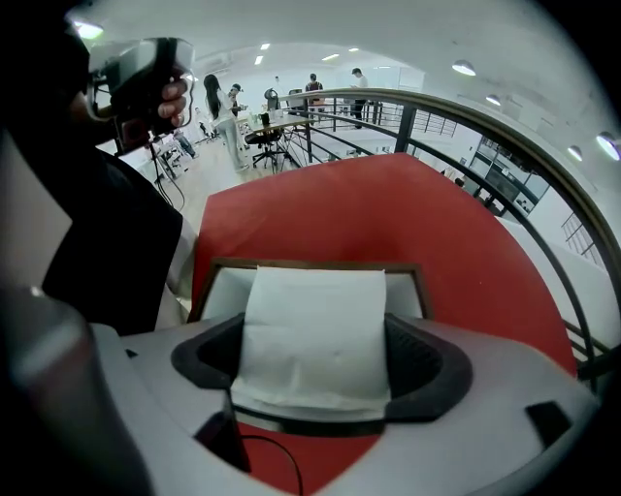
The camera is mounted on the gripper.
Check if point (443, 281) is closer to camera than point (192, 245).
Yes
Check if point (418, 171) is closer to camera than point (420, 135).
Yes
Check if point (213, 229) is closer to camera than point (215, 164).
Yes
